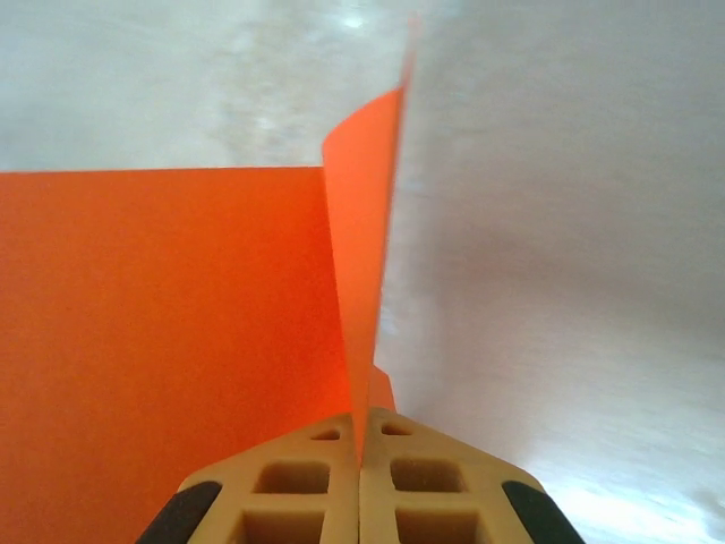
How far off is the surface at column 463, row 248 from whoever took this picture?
Looks like 13.2 cm.
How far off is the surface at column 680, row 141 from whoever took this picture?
Looks like 9.7 cm.
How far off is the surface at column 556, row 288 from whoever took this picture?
Looks like 11.7 cm.
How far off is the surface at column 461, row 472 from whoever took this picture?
Looks like 6.8 cm.
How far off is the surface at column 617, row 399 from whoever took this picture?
Looks like 11.2 cm.
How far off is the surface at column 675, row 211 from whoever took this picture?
Looks like 9.9 cm.
